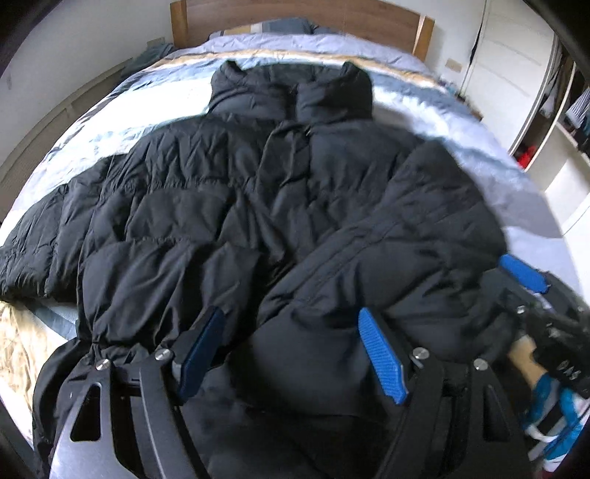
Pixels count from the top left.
[request] Give the 3D distance separating the point at (440, 125) and the large black puffer jacket at (236, 205). Round it.
[reply] 60 centimeters.
[request] Which of these two is further from the camera: the point at (361, 254), the large black puffer jacket at (236, 205)?
[reply] The large black puffer jacket at (236, 205).
[request] Which one is more distant from the lens: the point at (112, 310) or the point at (440, 125)?
[reply] The point at (440, 125).
[request] Say how far the point at (112, 310) is from the point at (129, 297). Round it.
[reply] 2 centimeters.
